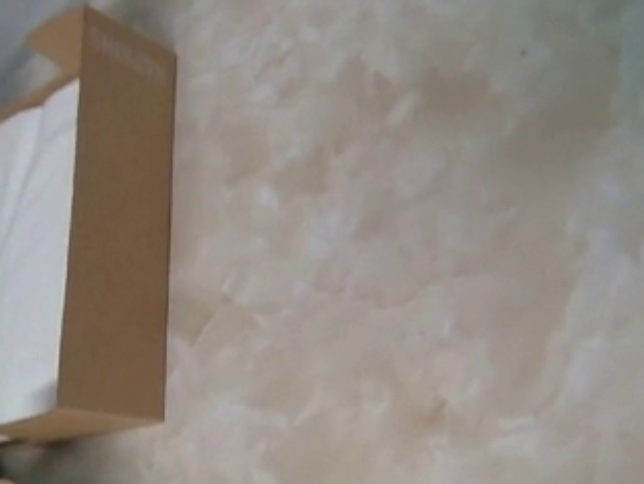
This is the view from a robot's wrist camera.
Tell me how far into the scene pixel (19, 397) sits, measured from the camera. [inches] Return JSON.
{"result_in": 16.9}
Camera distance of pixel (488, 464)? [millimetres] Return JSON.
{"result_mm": 273}
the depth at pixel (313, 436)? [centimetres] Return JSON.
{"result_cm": 32.7}
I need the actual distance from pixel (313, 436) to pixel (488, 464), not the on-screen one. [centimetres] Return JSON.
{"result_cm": 8.2}
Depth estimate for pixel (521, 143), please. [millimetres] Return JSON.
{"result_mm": 301}
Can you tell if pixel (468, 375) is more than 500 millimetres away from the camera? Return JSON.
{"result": false}
